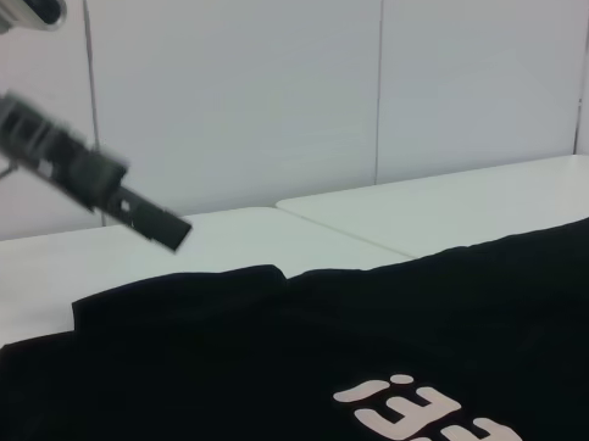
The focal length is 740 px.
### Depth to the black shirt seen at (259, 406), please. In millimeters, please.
413

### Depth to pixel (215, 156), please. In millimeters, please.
888

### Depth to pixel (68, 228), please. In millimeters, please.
814

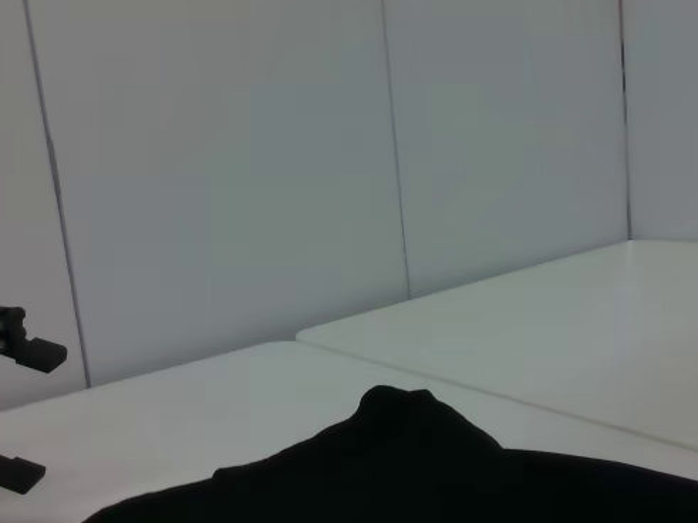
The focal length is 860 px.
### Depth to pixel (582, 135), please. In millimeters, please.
1142

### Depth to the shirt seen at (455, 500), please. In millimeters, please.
472

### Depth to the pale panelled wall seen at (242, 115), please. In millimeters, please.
861

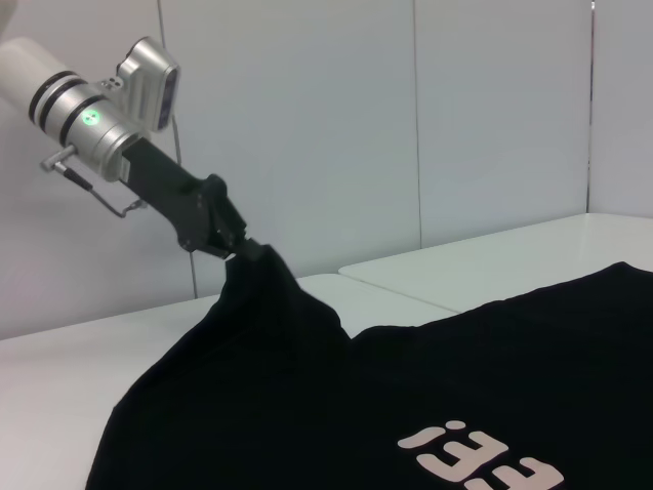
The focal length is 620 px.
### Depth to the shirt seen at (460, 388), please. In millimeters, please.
491

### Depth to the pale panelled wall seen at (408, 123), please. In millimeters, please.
962

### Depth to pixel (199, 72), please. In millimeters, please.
794

